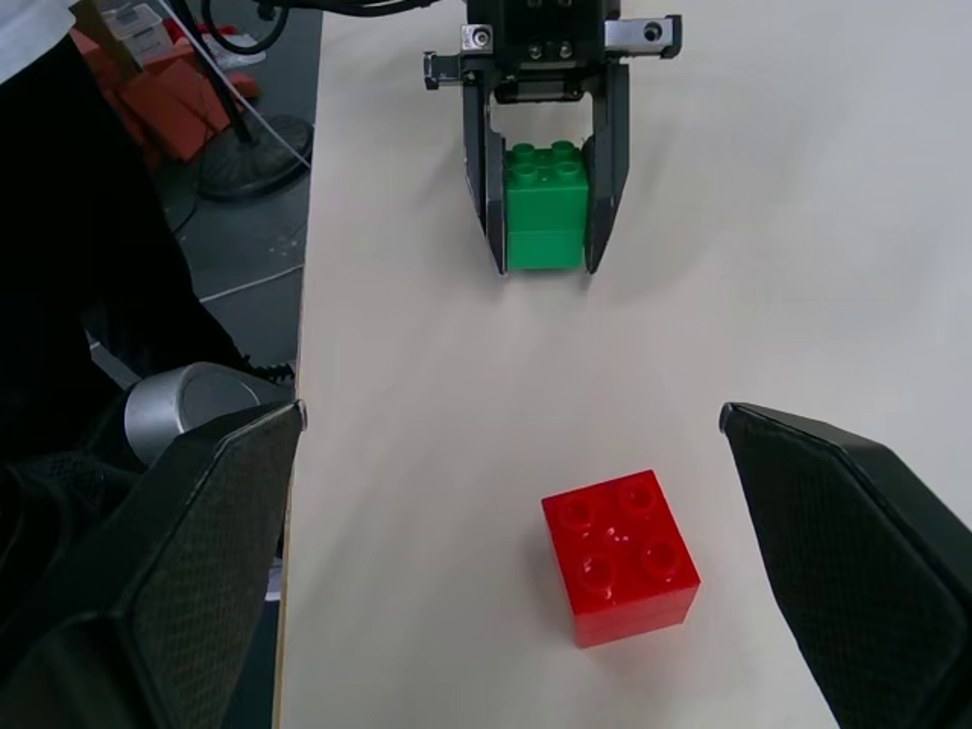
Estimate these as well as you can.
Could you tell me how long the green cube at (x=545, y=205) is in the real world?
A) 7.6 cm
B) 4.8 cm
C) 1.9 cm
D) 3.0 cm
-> B
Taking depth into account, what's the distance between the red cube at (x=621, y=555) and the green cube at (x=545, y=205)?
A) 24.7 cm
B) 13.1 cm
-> B
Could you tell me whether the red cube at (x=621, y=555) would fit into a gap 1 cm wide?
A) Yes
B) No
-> B
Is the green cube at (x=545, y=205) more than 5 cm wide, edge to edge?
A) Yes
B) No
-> B
